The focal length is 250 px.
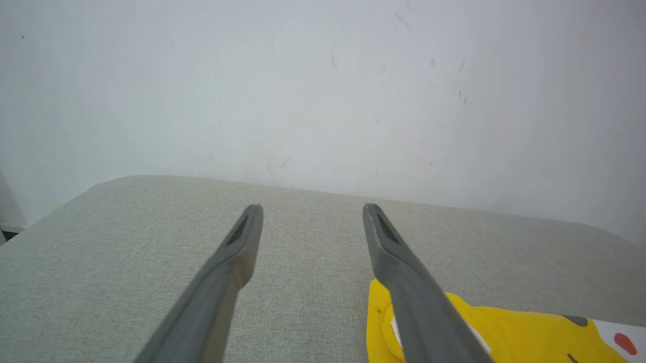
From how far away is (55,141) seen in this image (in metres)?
0.585

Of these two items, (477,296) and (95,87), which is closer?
(477,296)

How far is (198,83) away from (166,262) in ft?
1.321

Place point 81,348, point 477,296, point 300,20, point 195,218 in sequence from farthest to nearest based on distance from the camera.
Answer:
point 300,20
point 195,218
point 477,296
point 81,348

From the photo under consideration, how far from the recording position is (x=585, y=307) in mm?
274

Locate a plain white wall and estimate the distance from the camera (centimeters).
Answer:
(323, 76), 52.5 centimeters

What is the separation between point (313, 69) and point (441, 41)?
0.867ft

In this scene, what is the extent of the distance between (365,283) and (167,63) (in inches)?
22.23

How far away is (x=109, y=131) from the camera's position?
22.64 inches

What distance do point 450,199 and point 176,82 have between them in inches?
28.03

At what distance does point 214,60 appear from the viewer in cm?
51.2

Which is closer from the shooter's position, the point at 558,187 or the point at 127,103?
the point at 127,103

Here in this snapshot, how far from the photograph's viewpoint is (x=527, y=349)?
204mm

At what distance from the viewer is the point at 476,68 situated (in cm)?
51.9

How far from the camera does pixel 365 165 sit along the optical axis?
61.2 centimetres

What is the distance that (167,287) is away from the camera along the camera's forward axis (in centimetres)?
24.0

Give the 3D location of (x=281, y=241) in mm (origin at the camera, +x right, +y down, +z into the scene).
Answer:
(-51, 85, 320)

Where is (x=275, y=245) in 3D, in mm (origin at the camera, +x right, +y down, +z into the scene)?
(-57, 88, 309)
